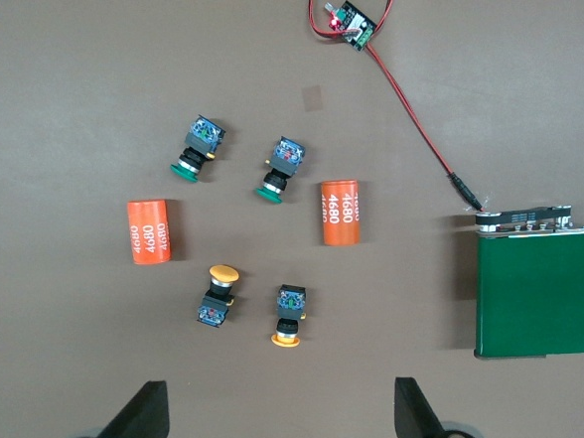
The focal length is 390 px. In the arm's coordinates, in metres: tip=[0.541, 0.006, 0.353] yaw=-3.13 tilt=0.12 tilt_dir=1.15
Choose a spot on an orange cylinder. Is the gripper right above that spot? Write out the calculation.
Orange cylinder: pixel (147, 214)
Where the gripper would land: (313, 236)
Gap right in the image ≈ -0.208 m
Gap up in the image ≈ 0.037 m
Image right, in the arm's axes = (cos(yaw), sin(yaw)) = (cos(-3.13), sin(-3.13)) = (-1.000, -0.012)
Image up, in the arm's axes = (-sin(yaw), cos(yaw)) = (0.012, -1.000)
Move = gap right × image right + gap up × image up = -0.208 × (-1.000, -0.012) + 0.037 × (0.012, -1.000) = (0.208, -0.035) m
New position = tip + move = (0.541, 0.006) + (0.208, -0.035) = (0.749, -0.029) m
Distance to move = √(0.208² + (-0.035)²) = 0.211 m
Lined up (within 0.02 m)? 0.211 ≥ 0.02, so no
